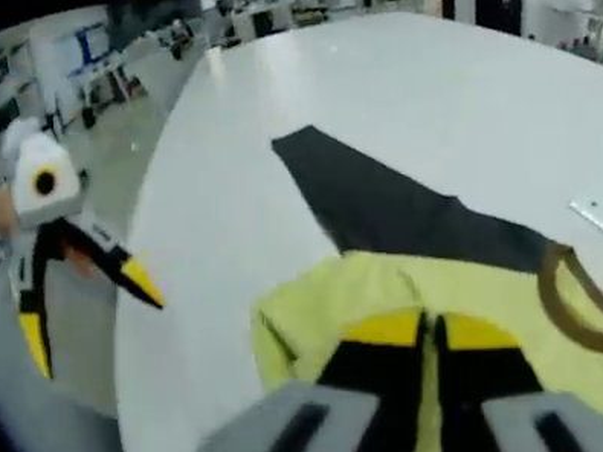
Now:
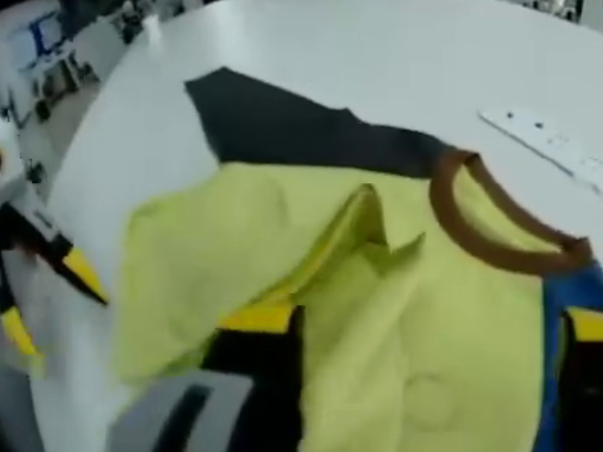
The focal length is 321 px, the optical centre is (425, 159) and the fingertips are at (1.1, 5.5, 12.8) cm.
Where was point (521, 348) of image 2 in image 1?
out of view
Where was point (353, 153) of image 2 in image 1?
[468, 245]
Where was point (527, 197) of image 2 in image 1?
out of view
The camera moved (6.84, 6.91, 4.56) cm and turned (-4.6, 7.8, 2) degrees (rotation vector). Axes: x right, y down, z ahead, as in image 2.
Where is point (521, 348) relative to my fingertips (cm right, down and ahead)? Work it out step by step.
In image 1: out of view, so can't triangulate
Depth by eye ≈ 15.4 cm
Right of the camera ≈ 5.4 cm
Down from the camera ≈ 10.8 cm
Offset = (right, down, depth) − fingertips = (5.4, 10.8, 15.4) − (1.1, 5.5, 12.8) = (4.3, 5.3, 2.6) cm
Between the fingers? no
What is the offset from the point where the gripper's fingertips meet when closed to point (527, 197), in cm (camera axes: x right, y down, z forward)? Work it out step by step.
In image 1: out of view, so can't triangulate
Depth by eye ≈ 25.5 cm
Right of the camera ≈ 8.4 cm
Down from the camera ≈ 3.2 cm
Offset = (right, down, depth) − fingertips = (8.4, 3.2, 25.5) − (1.1, 5.5, 12.8) = (7.3, -2.3, 12.7) cm
Between the fingers? no
